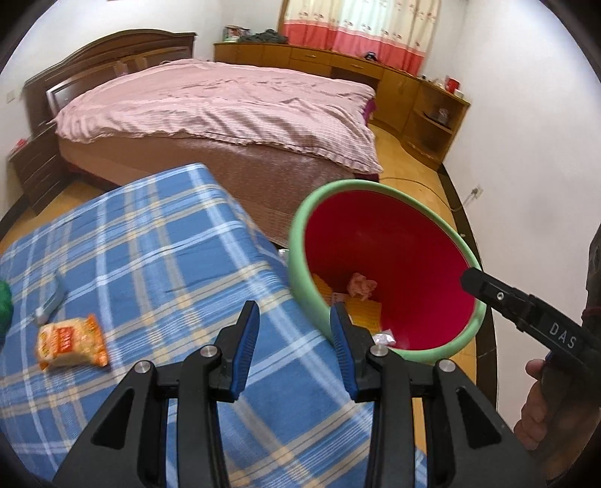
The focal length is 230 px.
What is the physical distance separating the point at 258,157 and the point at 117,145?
0.700 m

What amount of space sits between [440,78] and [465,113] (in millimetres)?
877

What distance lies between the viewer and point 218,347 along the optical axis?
79 millimetres

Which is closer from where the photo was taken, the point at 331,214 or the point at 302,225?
the point at 302,225

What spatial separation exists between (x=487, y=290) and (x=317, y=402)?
0.147m

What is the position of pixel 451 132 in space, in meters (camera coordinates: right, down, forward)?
(1.411, -1.066, 1.578)

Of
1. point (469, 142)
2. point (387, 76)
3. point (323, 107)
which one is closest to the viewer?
point (323, 107)

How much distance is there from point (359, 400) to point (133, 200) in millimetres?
335

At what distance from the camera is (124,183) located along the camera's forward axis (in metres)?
0.843

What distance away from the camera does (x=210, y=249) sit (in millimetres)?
226

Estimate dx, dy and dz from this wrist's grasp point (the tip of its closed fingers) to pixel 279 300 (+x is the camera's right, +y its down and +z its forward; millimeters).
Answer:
(-16, 11, 70)

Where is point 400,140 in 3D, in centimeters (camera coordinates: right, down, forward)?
(113.5, -119.3, 218.1)

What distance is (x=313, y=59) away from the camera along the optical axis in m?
2.081

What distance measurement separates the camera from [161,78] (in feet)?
3.938

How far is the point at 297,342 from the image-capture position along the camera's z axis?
0.178 meters

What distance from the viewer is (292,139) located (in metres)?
0.593

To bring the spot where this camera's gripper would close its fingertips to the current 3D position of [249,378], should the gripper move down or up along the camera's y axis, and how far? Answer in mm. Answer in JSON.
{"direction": "down", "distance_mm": 64}

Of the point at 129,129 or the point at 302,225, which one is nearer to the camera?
the point at 302,225

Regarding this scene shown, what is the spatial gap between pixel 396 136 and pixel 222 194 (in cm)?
263.5

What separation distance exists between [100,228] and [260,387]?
0.887 feet

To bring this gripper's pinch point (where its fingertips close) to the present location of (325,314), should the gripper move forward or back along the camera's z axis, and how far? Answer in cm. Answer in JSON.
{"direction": "forward", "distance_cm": 5.3}

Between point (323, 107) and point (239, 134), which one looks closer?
point (239, 134)

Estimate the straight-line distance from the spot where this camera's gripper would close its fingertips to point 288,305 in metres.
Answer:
0.071

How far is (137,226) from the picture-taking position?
0.754 ft

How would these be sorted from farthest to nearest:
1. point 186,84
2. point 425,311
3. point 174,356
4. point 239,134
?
point 186,84 → point 239,134 → point 425,311 → point 174,356

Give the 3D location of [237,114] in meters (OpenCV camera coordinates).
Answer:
(-0.193, -0.428, 0.631)

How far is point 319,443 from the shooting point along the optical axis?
0.124m
